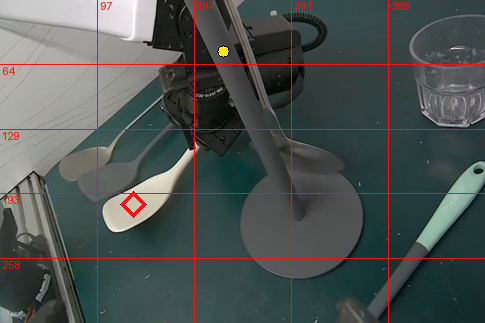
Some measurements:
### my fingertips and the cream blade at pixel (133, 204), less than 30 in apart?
yes

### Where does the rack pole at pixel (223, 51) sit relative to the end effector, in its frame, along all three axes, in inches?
right by 0.7 in / up by 1.2 in / forward by 6.8 in

